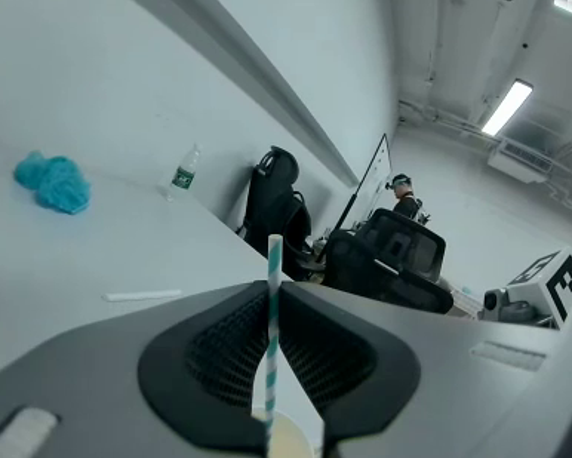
Operator: If you stretched a string from the spot at pixel (314, 2) straight to the teal-and-white striped straw at (274, 286), how long would it be?
Robot: 147.4 cm
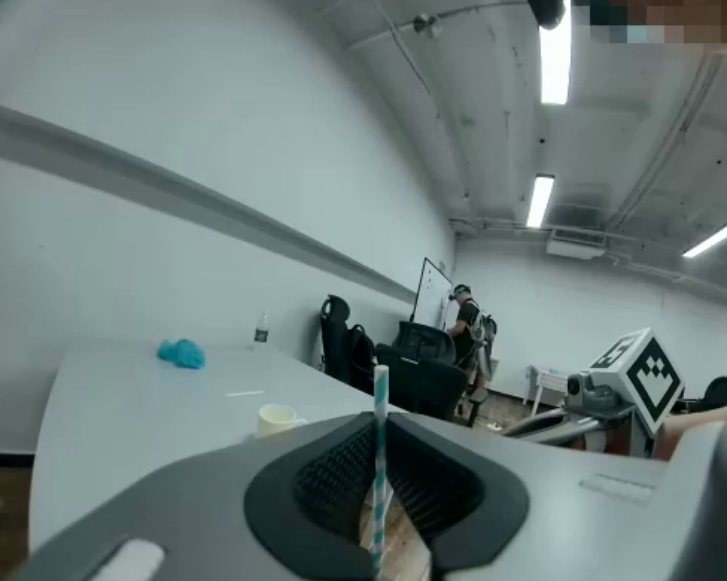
Operator: If you stretched a string from the teal-and-white striped straw at (380, 446) straight to the spot at pixel (309, 319), how long would it be?
Robot: 173.6 cm
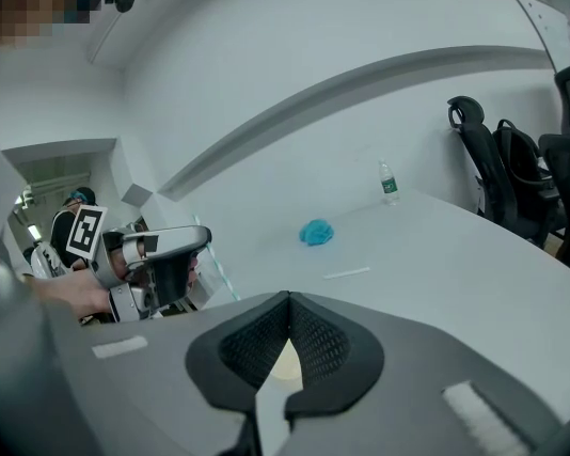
Operator: If you stretched a string from the straw at (346, 273) straight to the spot at pixel (433, 271), how long would it be?
Robot: 22.0 cm
